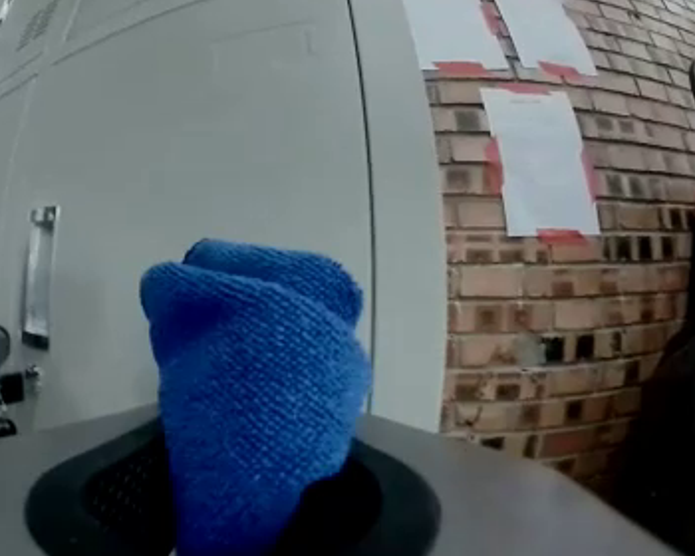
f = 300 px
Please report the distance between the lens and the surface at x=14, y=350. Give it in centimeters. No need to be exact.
The surface at x=14, y=350 sits about 14 centimeters away.
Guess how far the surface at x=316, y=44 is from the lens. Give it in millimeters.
The depth is 138 millimeters.
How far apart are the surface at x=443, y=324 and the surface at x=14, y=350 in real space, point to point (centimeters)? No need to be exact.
My estimate is 29 centimeters.
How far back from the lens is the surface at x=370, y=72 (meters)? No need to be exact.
That's 0.14 meters.
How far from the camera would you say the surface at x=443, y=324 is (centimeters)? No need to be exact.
Close to 13 centimeters.
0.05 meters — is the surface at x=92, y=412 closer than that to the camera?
no
